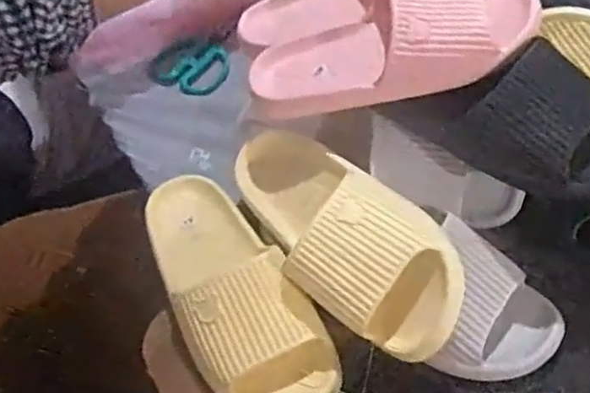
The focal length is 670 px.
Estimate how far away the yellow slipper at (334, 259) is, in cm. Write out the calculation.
Edges: (237, 156), (455, 326)
Physical span across the line of sight ≈ 23.3 cm
Apparent span = √((455 - 237)² + (326 - 156)²) = 276 px
Distance from the camera = focal length × physical span / apparent span = 670 × 23.3 / 276 = 56.6 cm
